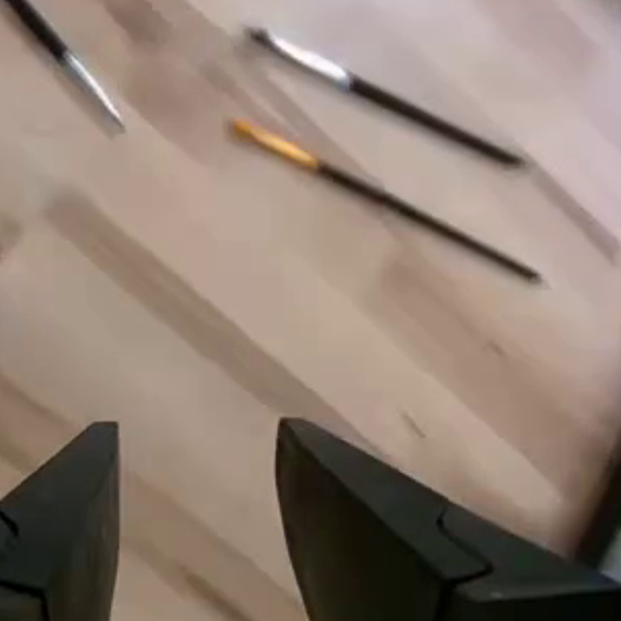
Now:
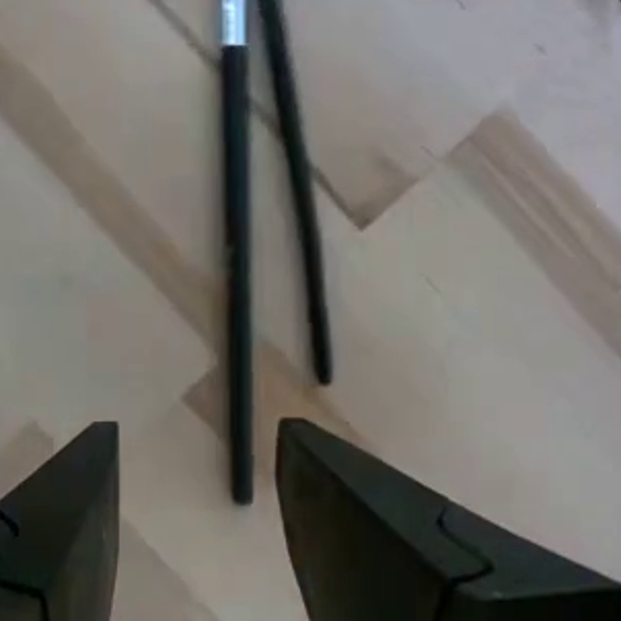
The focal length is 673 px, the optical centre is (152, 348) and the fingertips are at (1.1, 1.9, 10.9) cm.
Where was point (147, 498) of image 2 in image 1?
out of view
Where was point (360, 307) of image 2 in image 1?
[5, 306]
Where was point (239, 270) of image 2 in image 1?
out of view
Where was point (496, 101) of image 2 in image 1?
[65, 180]
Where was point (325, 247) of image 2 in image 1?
out of view
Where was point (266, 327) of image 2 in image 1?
out of view
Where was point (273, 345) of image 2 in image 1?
out of view
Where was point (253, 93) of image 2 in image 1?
out of view
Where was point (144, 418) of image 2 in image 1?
out of view
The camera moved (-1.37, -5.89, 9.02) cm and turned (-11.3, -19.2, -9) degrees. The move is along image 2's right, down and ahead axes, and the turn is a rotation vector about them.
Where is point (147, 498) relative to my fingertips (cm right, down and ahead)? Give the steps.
In image 1: out of view, so can't triangulate
Depth ~ 16.6 cm
Right of the camera = (x - centre x) * depth / focal length = (147 - 152) * 16.6 / 673 = -0.1 cm
Down from the camera = (y - centre y) * depth / focal length = (498 - 348) * 16.6 / 673 = 3.7 cm
From the fingertips = (right, down, depth) - fingertips = (-0.1, 3.7, 16.6) - (1.1, 1.9, 10.9) = (-1.2, 1.8, 5.7) cm
Between the fingers? no
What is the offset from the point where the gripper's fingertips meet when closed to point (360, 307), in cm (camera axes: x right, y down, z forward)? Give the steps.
In image 1: (5, 306)
Lens distortion: small
With the camera's turn undone = (5, 306) rotated by (11.3, 19.2, 9) degrees = (251, 165)
Shift in y = 165 - 307 = -142 px
Pixels from centre = 165 - 348 = -183 px
Depth = (focal length * move down - pixels from centre * move ahead) / shift = (673 * (-5.89) - (-183) * 9.02) / (-142) = (-3963.97 - (-1650.66)) / (-142) = -2313.31 / (-142) = 16.3 cm
Right of the camera = (x - centre x) * depth / focal length = (360 - 152) * 16.3 / 673 = 5.0 cm
Down from the camera = (y - centre y) * depth / focal length = (307 - 348) * 16.3 / 673 = -1.0 cm
From the fingertips = (right, down, depth) - fingertips = (5.0, -1.0, 16.3) - (1.1, 1.9, 10.9) = (3.9, -2.9, 5.4) cm
Between the fingers? no
